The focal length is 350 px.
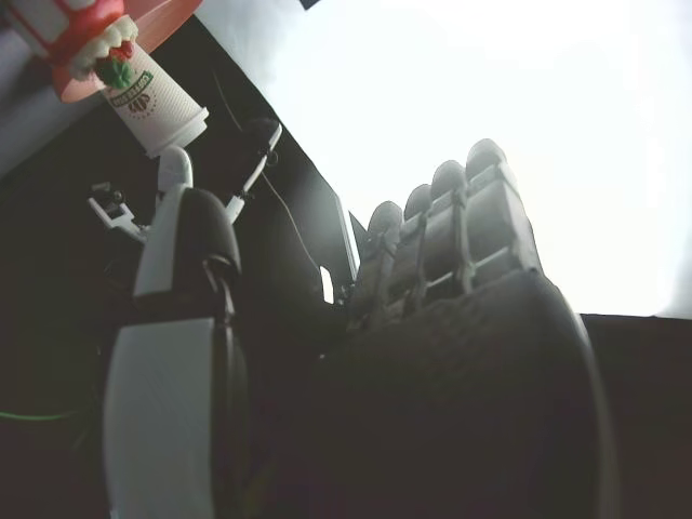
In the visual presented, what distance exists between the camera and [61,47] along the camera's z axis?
21.0cm

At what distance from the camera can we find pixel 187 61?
0.75 metres

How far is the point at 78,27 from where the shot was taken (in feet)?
0.68
